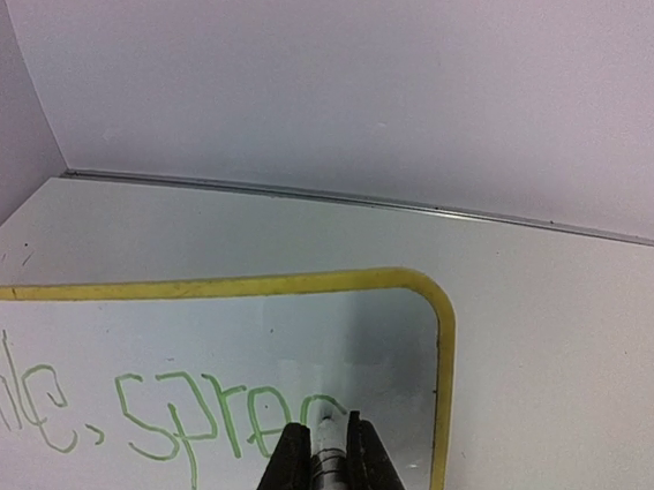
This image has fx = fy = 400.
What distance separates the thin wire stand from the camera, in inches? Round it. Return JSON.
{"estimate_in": null}
What's the z-distance of the marker from the camera, in inches? Round it. Return JSON.
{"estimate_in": 3}
